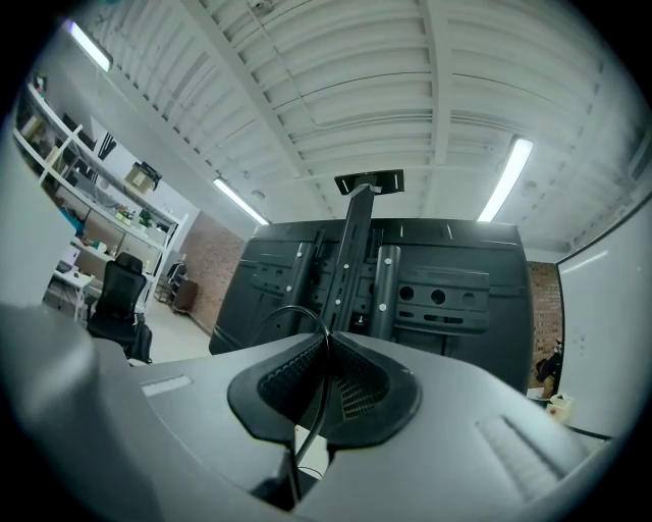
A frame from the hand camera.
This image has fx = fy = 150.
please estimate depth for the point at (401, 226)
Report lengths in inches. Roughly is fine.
19 inches

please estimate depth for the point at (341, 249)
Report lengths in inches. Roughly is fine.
16 inches

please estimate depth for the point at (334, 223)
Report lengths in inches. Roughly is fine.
24 inches

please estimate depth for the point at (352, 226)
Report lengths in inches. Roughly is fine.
16 inches

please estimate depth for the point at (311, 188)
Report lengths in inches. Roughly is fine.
76 inches

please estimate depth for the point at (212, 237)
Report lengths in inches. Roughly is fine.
174 inches

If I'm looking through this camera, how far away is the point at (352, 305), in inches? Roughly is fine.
13 inches

